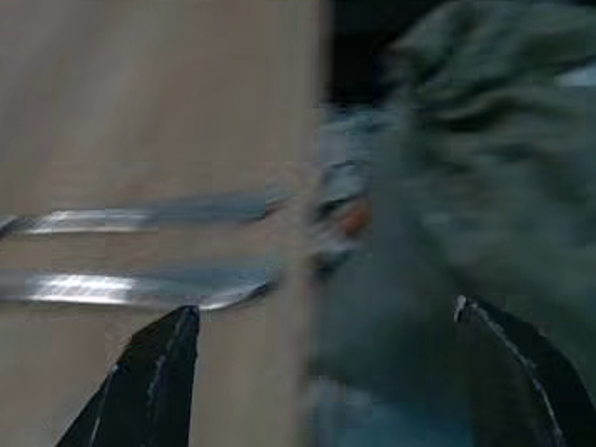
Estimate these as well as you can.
Operator: What's the straight distance from pixel [358, 427] over to pixel [468, 22] (m)?
Robot: About 0.545 meters.
Operator: What's the straight distance from pixel [111, 162] over to pixel [74, 287] (m)?
Robot: About 0.084 meters.
Operator: What's the straight distance from pixel [525, 80] over to pixel [518, 402] (m)?
Robot: About 0.802 meters.
Operator: depth of pixel [518, 402]
Measure in m.
Robot: About 0.086 meters.
Operator: Depth to pixel [468, 22], please. Measure in m.
Robot: About 0.834 meters.
